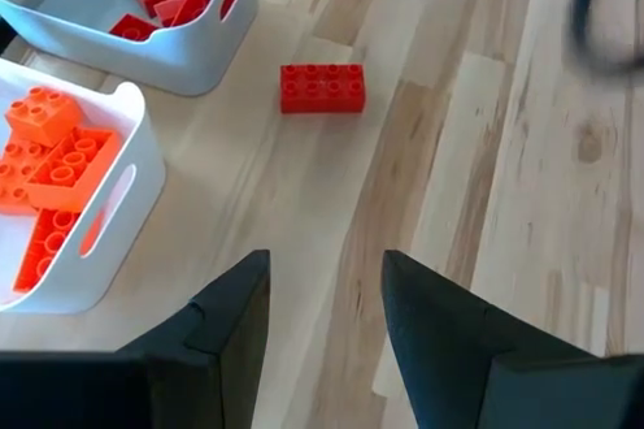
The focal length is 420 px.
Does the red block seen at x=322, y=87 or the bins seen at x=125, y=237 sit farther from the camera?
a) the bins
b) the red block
b) the red block
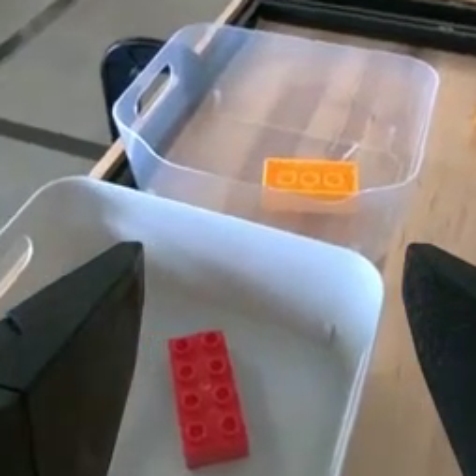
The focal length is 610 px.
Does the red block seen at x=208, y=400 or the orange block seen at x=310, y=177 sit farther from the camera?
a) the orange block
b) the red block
a) the orange block
